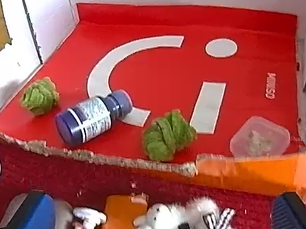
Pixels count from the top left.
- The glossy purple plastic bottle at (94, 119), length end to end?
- 64mm
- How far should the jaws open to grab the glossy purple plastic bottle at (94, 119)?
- 30mm
